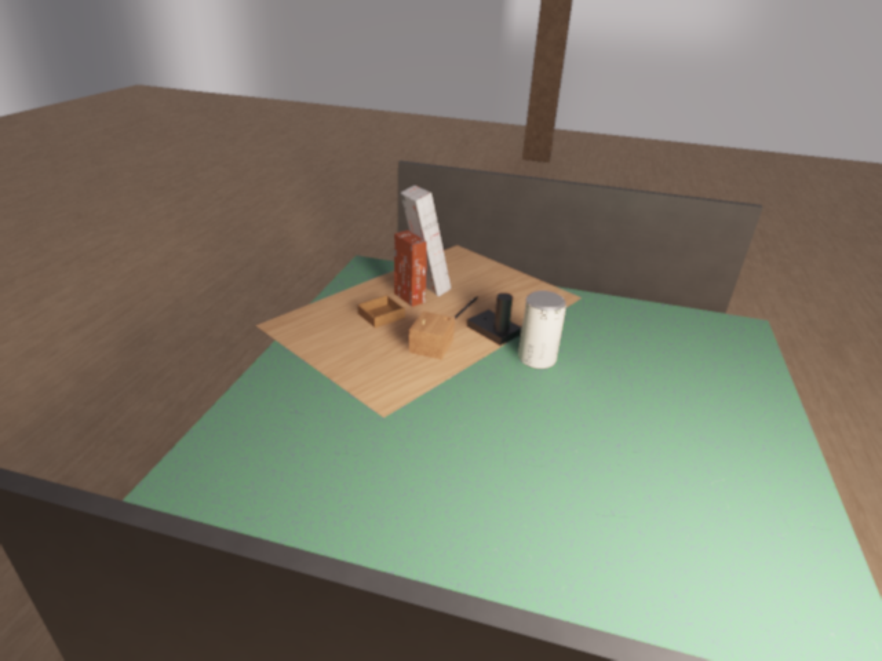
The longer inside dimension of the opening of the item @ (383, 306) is 0.064 meters.
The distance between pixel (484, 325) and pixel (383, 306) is 0.212 meters.
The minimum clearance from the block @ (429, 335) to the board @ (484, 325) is 0.052 meters.
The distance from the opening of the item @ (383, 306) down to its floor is 0.019 meters.
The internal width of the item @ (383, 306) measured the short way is 0.058 meters.
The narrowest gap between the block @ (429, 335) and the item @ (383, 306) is 0.065 meters.
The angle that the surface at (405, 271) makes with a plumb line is 0°.
